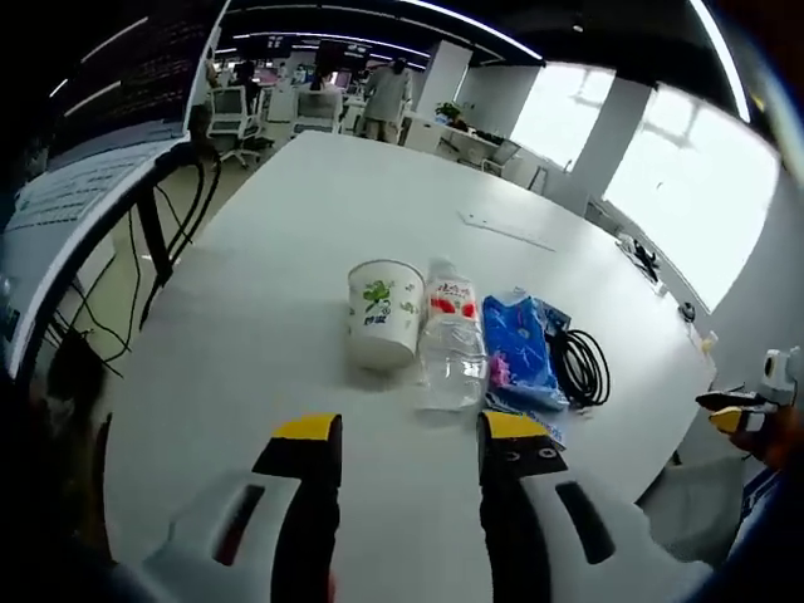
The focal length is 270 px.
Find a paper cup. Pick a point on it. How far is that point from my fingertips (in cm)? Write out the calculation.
Where the fingertips would meet: pixel (404, 401), depth ≈ 12.4 cm
Paper cup: pixel (386, 288), depth ≈ 21.4 cm
Ahead = object depth - fingertip depth = 21.4 - 12.4 = 9.0 cm
Right of the fingertips ≈ -1.7 cm
Down from the fingertips ≈ -5.9 cm
Total distance = sqrt(ahead^2 + right^2 + down^2) = sqrt(9.0^2 + (-1.7)^2 + (-5.9)^2) = 10.9 cm
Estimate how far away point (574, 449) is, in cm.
21.7
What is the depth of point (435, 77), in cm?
409.3
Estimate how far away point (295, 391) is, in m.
0.19
